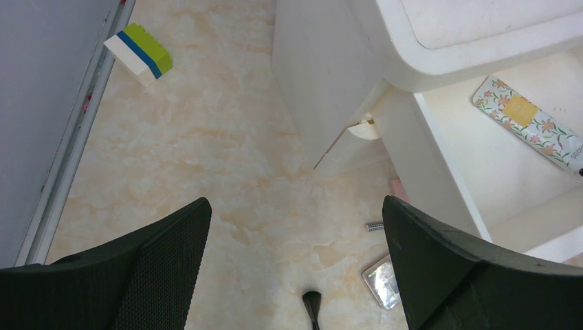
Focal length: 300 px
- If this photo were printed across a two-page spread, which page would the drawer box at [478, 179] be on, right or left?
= right
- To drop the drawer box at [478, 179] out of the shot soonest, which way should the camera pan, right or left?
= left
